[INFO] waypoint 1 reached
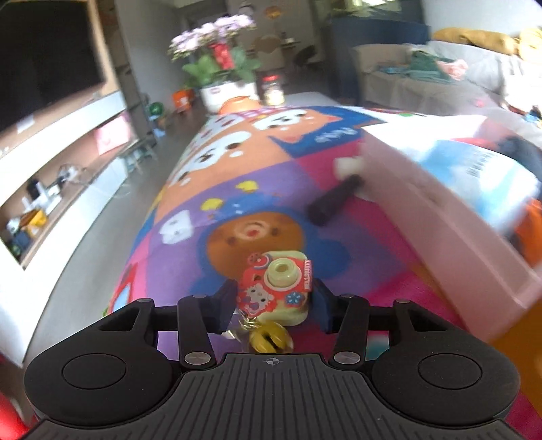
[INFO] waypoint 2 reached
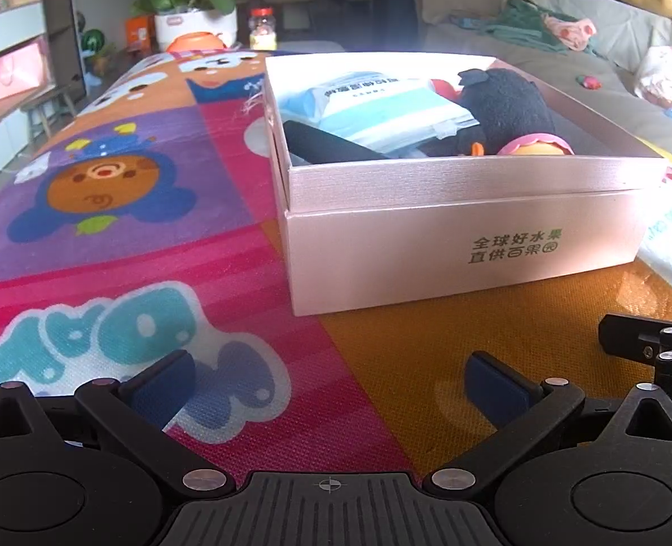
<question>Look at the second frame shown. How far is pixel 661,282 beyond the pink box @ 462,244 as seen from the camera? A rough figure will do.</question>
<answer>Pixel 661,282 sits 1 inch further back.</answer>
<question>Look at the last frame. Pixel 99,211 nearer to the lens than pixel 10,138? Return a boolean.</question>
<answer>true</answer>
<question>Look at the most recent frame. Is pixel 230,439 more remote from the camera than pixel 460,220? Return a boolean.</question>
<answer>false</answer>
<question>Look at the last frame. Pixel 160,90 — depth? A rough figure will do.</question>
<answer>Close to 15 inches.</answer>
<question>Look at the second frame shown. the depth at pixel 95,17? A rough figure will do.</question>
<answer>I'd say 93 inches.</answer>
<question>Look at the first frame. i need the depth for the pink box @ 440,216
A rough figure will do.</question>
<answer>5 inches from the camera.</answer>
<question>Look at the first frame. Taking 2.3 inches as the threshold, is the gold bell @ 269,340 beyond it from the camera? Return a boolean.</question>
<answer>true</answer>
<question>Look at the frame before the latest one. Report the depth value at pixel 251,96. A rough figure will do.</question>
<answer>Approximately 40 inches.</answer>
